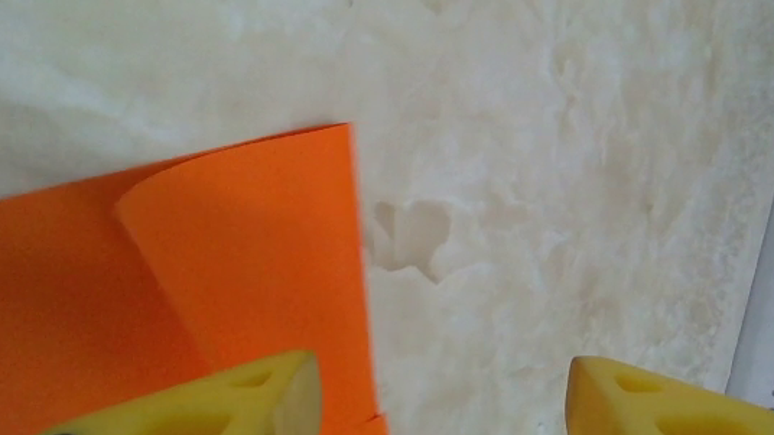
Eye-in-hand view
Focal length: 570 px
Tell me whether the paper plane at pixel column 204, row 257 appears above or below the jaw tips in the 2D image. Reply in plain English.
The paper plane at pixel column 204, row 257 appears above the jaw tips in the 2D image.

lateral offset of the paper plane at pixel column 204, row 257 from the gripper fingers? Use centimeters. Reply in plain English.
Measured left/right from the fingertips, the paper plane at pixel column 204, row 257 sits 5.8 centimeters to the left.

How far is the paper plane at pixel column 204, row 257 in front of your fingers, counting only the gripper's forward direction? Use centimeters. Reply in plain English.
In the gripper's forward direction, the gap from the tips to the paper plane at pixel column 204, row 257 measures 4.4 centimeters.

